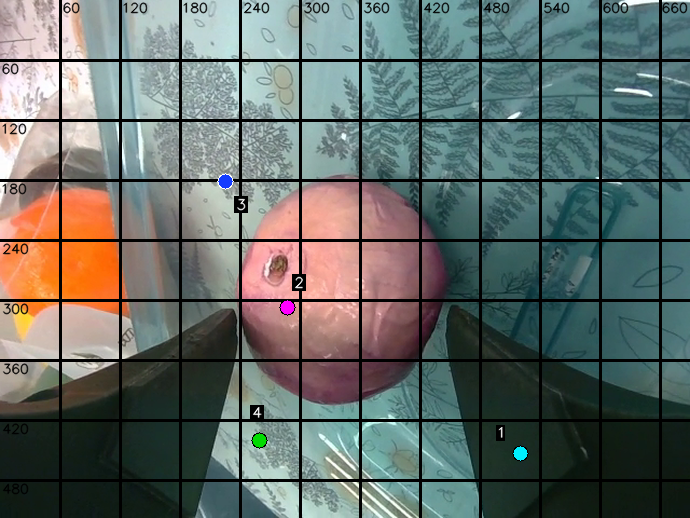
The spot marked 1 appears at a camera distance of 8.7 centimeters.
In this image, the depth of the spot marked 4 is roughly 31.2 centimeters.
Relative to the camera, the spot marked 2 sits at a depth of 12.0 centimeters.
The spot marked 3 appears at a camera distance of 23.1 centimeters.
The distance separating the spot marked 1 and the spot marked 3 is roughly 19.6 centimeters.
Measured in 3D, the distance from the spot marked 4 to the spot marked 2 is 23.0 centimeters.
